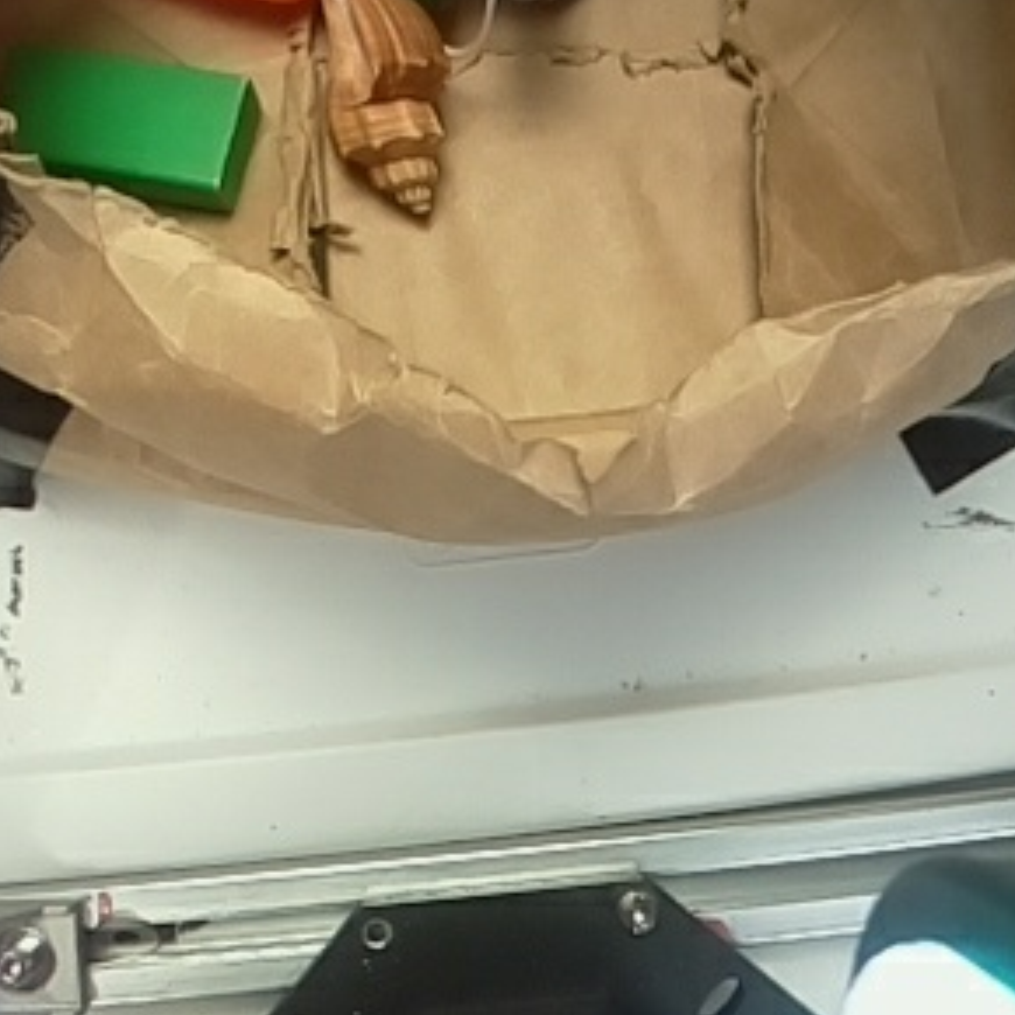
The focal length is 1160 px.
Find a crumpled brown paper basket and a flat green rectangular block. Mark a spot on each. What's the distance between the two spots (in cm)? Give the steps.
Crumpled brown paper basket: pixel (369, 421), depth ≈ 15.7 cm
Flat green rectangular block: pixel (131, 124), depth ≈ 27.1 cm
Difference across the image ≈ 10.2 cm
Depth difference = 27.1 - 15.7 = 11.4 cm
Distance = sqrt(difference across the image^2 + depth difference^2) = sqrt(10.2^2 + 11.4^2) = 15.3 cm
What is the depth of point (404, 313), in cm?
27.8
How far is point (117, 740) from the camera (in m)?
0.280
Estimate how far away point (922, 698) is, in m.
0.274
